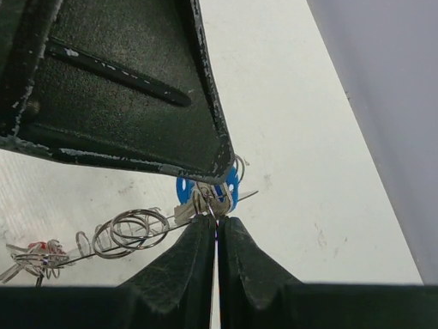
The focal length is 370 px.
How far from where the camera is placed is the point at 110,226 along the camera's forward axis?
340 mm

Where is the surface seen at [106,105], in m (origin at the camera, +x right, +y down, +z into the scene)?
(-0.029, -0.015, 0.096)

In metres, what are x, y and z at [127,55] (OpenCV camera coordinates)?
(-0.023, -0.027, 0.095)

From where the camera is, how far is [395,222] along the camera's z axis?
64.5 centimetres

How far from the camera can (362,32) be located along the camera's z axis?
0.639 meters

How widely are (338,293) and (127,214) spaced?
1.096ft

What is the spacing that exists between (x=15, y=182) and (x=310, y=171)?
380mm

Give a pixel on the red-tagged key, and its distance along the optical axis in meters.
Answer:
(37, 251), 0.302 meters

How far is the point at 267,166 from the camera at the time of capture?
1.598ft

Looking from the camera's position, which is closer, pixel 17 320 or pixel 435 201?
pixel 17 320

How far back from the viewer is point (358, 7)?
2.078 ft

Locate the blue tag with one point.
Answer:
[186,188]

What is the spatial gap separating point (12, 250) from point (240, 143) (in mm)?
276

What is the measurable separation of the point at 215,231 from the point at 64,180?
0.782 feet

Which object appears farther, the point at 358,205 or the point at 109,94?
the point at 358,205

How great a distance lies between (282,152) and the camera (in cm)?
51.1

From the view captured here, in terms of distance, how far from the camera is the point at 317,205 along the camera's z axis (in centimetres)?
52.8

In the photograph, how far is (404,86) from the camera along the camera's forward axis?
617 millimetres

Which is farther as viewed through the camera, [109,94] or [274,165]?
[274,165]
